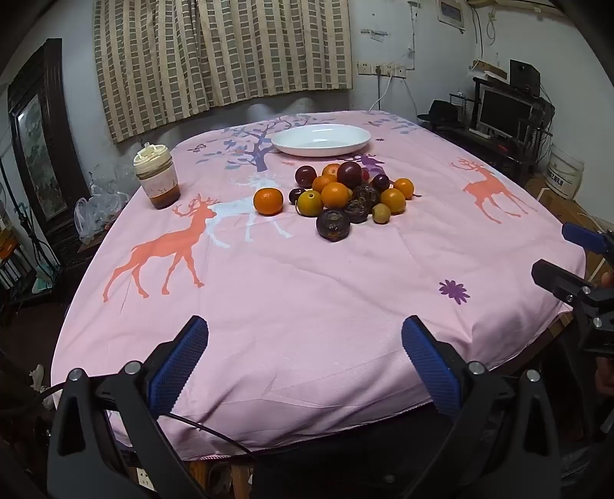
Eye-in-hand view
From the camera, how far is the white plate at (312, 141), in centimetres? Somewhere near 61 cm.
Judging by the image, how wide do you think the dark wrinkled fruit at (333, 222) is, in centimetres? About 4 cm, judging by the image.
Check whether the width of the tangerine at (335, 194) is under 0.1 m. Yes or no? yes
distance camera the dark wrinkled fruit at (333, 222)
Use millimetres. Approximately 291 mm.
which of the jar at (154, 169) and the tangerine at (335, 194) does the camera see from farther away The more distant is the jar.
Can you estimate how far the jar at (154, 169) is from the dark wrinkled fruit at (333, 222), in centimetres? About 35 cm, straight-line.
